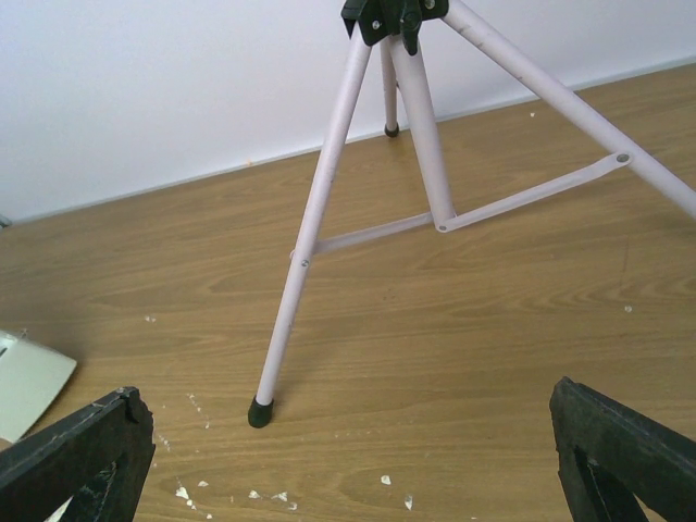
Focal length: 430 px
**Question:** does the camera sit more than 30 in from the metronome at (27,381)
**Answer:** no

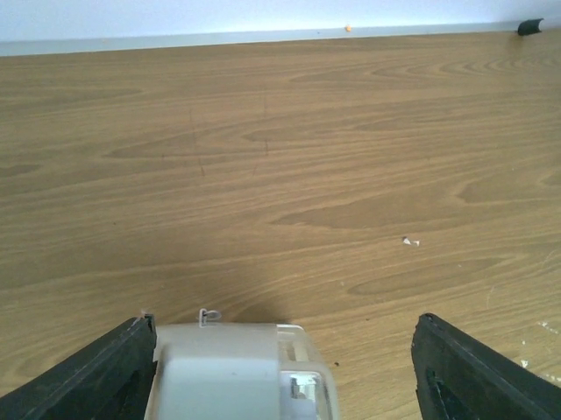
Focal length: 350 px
**Question:** does the camera sit more than 30 in from the spot at pixel (460,301)
**Answer:** no

